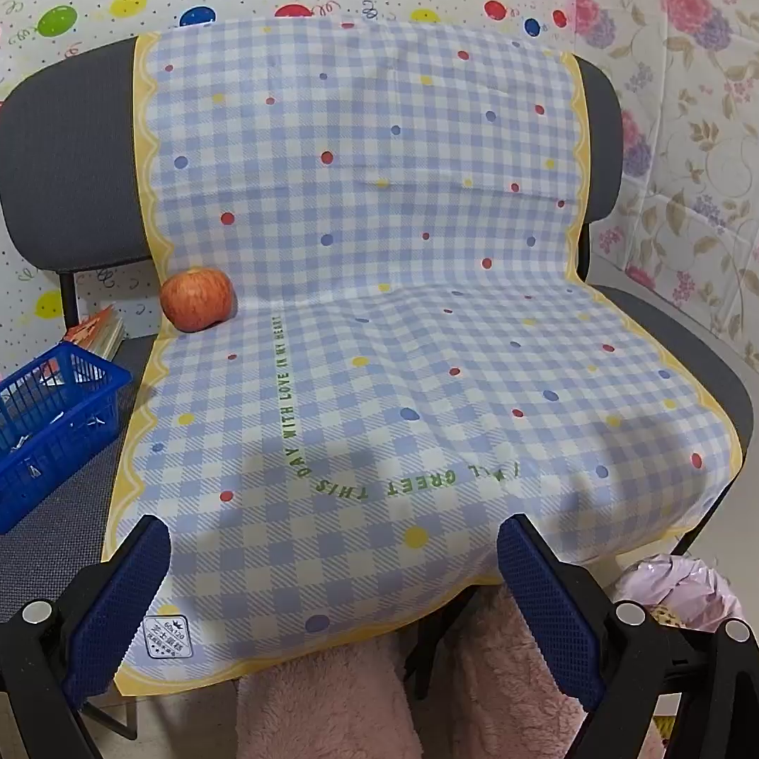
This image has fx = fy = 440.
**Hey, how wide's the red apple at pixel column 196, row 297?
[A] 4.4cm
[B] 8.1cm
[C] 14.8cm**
[B] 8.1cm

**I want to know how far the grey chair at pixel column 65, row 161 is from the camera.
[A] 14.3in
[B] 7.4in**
[A] 14.3in

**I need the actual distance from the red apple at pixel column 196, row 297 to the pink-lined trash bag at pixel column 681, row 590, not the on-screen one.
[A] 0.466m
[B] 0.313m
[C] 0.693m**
[C] 0.693m

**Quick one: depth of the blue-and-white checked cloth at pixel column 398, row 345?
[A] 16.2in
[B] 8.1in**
[A] 16.2in

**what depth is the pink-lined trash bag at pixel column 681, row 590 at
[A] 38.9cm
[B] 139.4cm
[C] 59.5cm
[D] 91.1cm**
[A] 38.9cm

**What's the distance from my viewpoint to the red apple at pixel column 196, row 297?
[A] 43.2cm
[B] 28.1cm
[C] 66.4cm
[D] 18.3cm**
[A] 43.2cm

